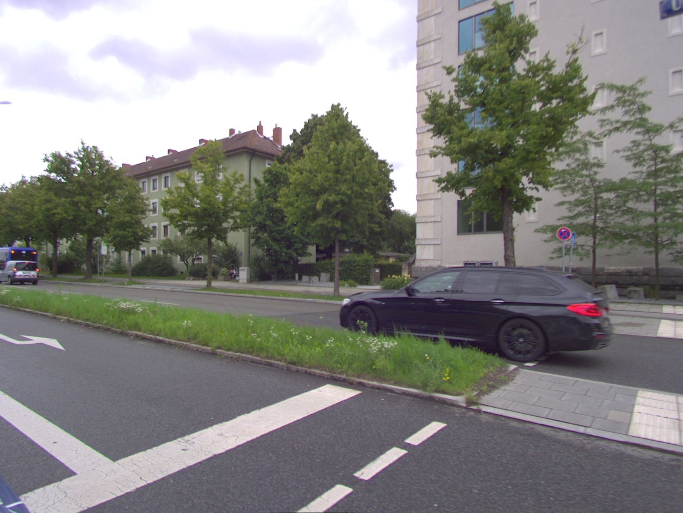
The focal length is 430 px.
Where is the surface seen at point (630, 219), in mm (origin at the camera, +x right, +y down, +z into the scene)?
(14462, -1826, 22244)

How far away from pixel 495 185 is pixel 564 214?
1202cm

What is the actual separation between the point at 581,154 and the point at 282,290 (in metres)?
17.7

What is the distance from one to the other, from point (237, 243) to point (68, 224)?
48.6ft

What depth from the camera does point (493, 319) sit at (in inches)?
277

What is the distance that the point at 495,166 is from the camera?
14504 millimetres

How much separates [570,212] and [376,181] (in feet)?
37.1

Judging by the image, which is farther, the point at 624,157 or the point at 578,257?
the point at 578,257

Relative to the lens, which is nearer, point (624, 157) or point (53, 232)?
point (624, 157)

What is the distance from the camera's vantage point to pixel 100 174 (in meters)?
35.8

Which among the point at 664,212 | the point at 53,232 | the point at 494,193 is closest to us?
the point at 494,193

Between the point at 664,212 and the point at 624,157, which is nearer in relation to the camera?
the point at 624,157

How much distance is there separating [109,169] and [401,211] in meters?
35.1

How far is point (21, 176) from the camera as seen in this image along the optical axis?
51614mm

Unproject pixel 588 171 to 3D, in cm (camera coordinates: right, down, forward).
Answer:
(1307, -438, 2341)

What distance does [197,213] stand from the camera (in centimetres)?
2372

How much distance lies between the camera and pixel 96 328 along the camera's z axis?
30.7 ft

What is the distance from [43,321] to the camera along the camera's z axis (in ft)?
36.1

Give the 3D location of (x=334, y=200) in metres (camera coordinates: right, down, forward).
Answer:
(-0.31, -2.37, 18.48)

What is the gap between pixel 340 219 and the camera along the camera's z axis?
65.7ft

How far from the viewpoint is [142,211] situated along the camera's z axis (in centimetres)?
3276

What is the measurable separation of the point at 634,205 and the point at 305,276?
20799 millimetres

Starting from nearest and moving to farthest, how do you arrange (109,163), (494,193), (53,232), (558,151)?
(558,151), (494,193), (109,163), (53,232)
